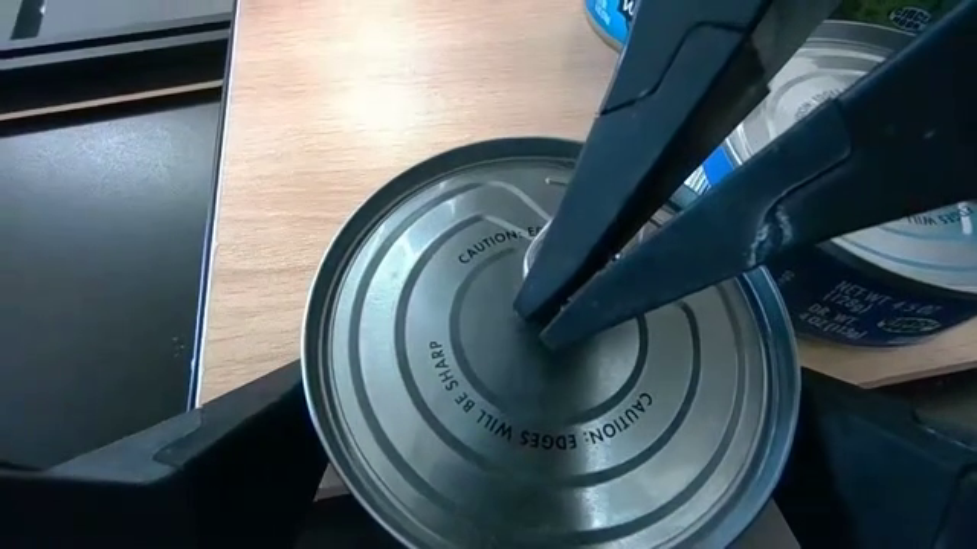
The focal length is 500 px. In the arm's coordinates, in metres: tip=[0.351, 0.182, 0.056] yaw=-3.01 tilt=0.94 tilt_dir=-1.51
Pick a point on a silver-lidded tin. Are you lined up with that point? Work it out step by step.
Silver-lidded tin: pixel (550, 383)
Where the gripper would land if lowered vertically: (538, 365)
Offset right in the picture ~ -0.003 m
Offset up in the picture ~ -0.014 m
Picture right, in the arm's axes = (cos(yaw), sin(yaw)) = (cos(-3.01), sin(-3.01)) = (-0.991, -0.131)
Picture up, in the arm's axes = (-sin(yaw), cos(yaw)) = (0.131, -0.991)
Move = offset right * picture right + offset up * picture up = -0.003 * (-0.991, -0.131) + (-0.014) * (0.131, -0.991) = (0.001, 0.014) m
Goal = tip + move = (0.351, 0.182) + (0.001, 0.014) = (0.352, 0.196) m
Distance to move = sqrt(0.001**2 + 0.014**2) = 0.014 m
Lined up (within 0.02 m)? 0.014 < 0.02, so yes
